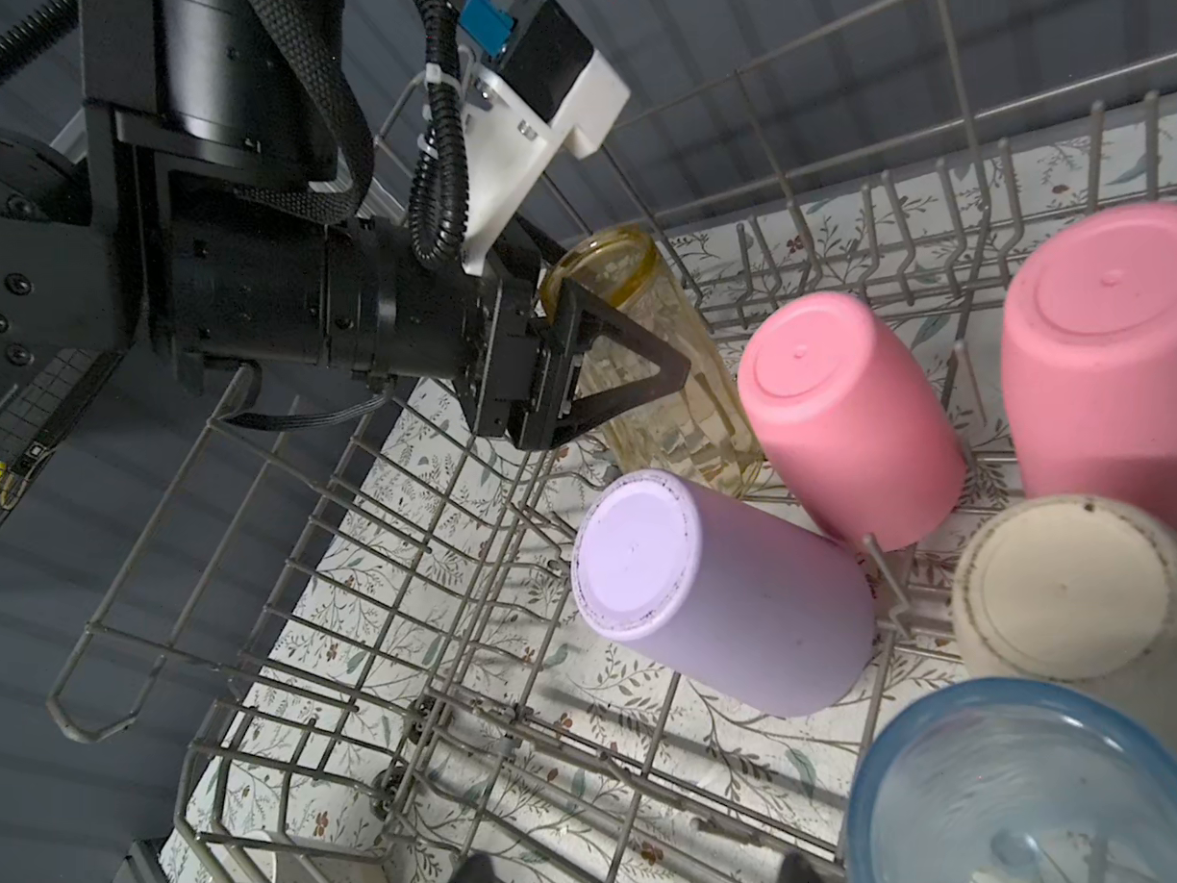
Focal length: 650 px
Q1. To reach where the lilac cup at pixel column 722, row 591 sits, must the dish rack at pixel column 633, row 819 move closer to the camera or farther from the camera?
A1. closer

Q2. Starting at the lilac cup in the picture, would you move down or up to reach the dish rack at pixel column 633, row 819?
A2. down

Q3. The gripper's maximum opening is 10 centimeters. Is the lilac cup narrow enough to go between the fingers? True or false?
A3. True.

